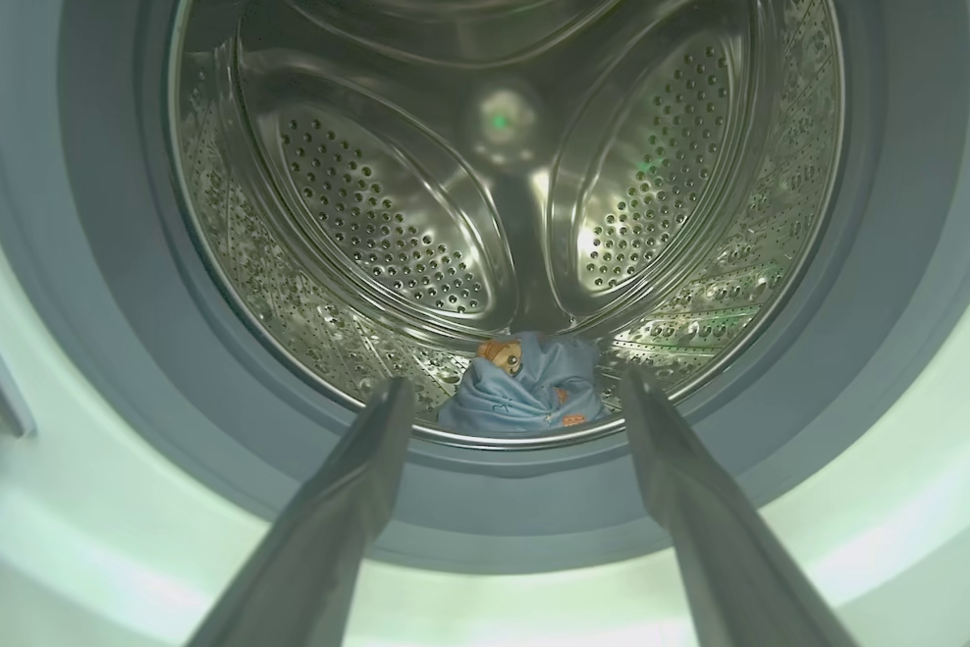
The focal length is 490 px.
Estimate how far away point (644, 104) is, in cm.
46.0
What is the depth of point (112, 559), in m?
0.196
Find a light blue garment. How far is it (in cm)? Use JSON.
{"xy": [498, 404], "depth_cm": 33.5}
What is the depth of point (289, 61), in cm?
40.1
